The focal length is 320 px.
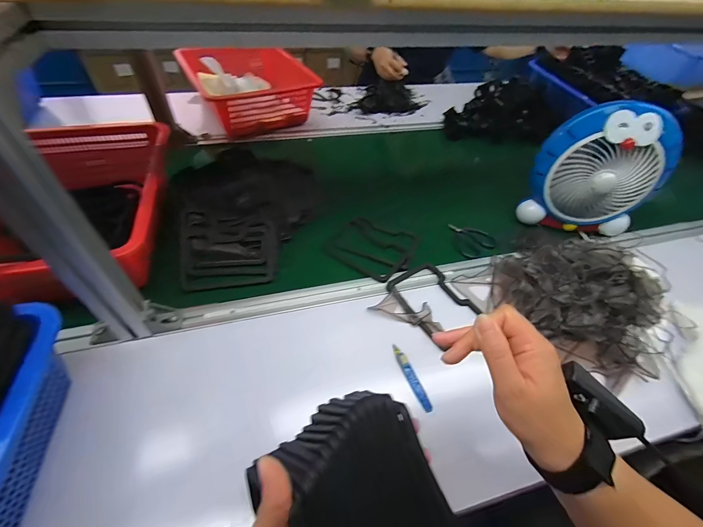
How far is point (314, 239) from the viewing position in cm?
60.7

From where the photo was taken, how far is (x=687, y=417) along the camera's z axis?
1.459 feet

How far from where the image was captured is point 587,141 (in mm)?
561

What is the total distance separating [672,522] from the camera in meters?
0.26

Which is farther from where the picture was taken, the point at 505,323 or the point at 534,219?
the point at 534,219

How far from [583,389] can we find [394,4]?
1.456 ft

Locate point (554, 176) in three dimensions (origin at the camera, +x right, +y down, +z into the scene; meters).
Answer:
(0.383, -0.165, 0.608)

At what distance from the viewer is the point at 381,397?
28.5 centimetres

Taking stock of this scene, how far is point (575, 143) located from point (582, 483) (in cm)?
54.6

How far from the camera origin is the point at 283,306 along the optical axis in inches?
20.59

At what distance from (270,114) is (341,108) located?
0.832 feet

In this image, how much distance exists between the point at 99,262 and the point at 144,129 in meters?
0.43

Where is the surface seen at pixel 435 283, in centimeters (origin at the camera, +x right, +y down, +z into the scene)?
(14.9, 3.4, 56.9)

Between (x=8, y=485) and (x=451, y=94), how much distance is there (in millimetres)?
1308

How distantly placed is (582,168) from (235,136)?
30.88 inches

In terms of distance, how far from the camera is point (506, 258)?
590 mm

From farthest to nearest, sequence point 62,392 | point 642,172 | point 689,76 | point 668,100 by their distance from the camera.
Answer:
point 689,76 > point 668,100 > point 642,172 > point 62,392

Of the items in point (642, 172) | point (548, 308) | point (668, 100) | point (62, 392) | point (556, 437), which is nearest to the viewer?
point (556, 437)

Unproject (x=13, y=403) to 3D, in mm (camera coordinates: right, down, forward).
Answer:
(-313, 129, 298)

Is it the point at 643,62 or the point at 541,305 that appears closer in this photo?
the point at 541,305

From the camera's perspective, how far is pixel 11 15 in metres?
0.29

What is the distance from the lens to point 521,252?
0.62 m

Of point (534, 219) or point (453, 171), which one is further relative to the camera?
point (453, 171)
